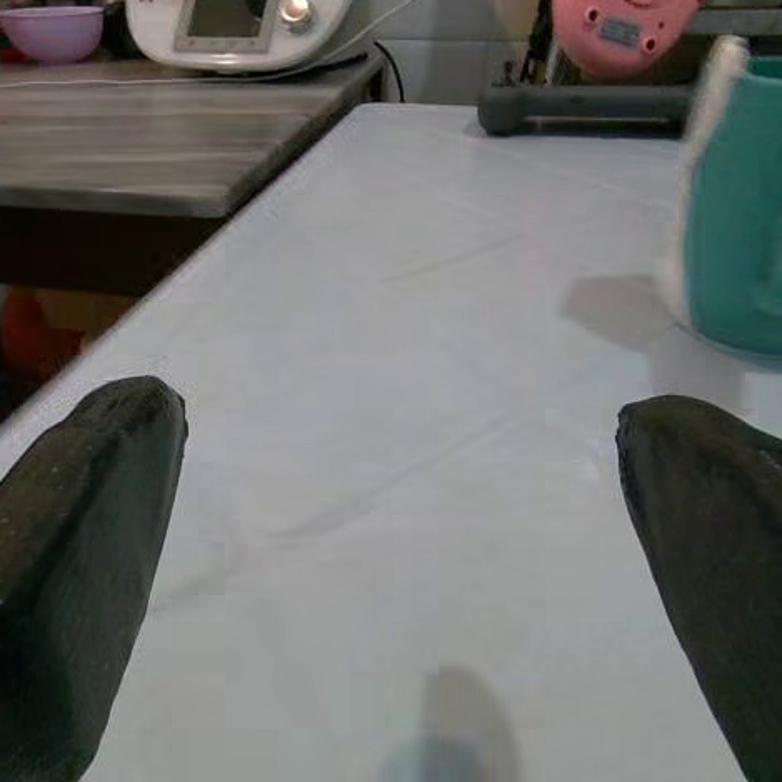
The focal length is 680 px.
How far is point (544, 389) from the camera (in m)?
0.23
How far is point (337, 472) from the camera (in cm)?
19.7
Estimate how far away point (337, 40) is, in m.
0.78
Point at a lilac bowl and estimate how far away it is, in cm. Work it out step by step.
Position in the image: (59, 35)
Opposite edges: (7, 35), (100, 35)
Apparent size = 100 - 7 = 93 px
Real size ≈ 12.0 cm
Distance = focal length · real size / apparent size = 680 · 12.0 / 93 = 87.7 cm
